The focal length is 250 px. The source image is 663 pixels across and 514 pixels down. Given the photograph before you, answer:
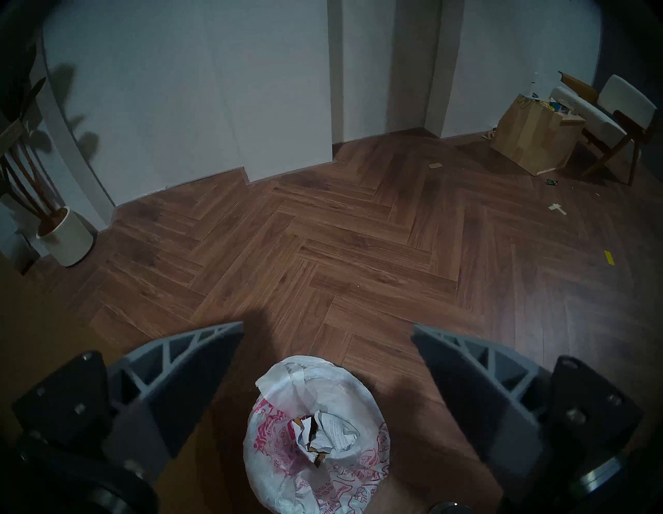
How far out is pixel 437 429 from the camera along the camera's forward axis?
595 mm

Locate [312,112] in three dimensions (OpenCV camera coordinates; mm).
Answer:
(-78, -725, 1211)

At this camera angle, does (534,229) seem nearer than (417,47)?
Yes

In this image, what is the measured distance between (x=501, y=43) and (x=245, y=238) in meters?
1.918

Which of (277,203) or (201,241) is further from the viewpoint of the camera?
(277,203)

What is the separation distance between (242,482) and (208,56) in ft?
5.208

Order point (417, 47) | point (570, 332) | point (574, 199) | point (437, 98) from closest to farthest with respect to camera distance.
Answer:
1. point (570, 332)
2. point (574, 199)
3. point (417, 47)
4. point (437, 98)

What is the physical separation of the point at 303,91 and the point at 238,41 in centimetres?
35.7

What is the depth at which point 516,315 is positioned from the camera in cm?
78.2

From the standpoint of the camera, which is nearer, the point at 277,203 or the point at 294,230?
the point at 294,230

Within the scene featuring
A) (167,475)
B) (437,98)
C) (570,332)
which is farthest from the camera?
(437,98)

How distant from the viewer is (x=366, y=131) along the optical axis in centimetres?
161.2

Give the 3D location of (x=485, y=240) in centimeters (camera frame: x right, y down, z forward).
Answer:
(65.9, -7.0, 100.6)

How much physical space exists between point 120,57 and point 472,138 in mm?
2078

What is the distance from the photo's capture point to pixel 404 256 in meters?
0.968

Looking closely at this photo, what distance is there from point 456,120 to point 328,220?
122.4cm

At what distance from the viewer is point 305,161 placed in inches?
54.97

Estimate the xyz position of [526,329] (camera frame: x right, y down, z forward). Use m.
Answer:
(0.654, 0.237, 0.748)

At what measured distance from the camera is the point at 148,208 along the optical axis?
125.0 cm

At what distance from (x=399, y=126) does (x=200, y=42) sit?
1.293 metres

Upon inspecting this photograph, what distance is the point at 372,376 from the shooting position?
2.278 ft

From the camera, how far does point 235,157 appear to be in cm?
141.2

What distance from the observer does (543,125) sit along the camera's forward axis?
1152 mm
